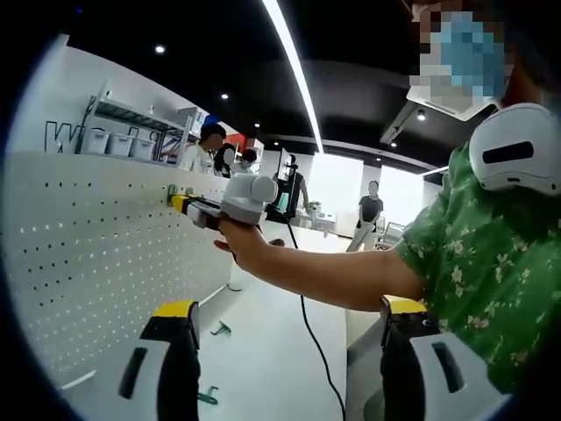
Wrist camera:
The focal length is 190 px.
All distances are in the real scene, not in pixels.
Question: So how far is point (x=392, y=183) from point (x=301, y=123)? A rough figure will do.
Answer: 3322 millimeters

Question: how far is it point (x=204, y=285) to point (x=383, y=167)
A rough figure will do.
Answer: 5979 millimeters

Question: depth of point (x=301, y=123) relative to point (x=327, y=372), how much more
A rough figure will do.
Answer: 4061 millimeters

